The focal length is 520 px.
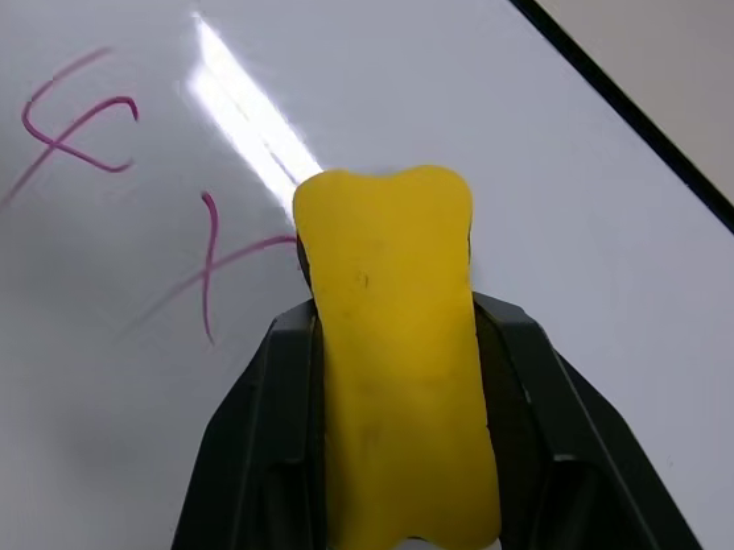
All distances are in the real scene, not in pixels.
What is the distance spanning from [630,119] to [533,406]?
9.4 cm

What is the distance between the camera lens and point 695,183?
0.127m

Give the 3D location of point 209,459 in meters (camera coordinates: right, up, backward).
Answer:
(-0.019, -0.023, -0.063)

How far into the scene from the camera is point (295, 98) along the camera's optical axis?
0.426 ft

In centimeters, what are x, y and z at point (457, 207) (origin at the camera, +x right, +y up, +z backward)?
(1.7, 1.2, -9.7)

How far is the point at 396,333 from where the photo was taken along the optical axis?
85 millimetres

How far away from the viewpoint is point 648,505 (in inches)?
2.36

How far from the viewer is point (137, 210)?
0.124 m

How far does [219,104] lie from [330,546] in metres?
0.104

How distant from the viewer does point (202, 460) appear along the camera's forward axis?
0.063m

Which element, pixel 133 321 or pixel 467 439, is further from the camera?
pixel 133 321

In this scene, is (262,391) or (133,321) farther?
(133,321)

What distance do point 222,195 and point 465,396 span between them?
0.077 metres

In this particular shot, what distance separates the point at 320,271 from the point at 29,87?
0.100 meters

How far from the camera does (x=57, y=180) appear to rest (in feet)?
0.410

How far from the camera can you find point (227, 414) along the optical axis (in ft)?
0.221

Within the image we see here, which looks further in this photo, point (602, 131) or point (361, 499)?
point (602, 131)
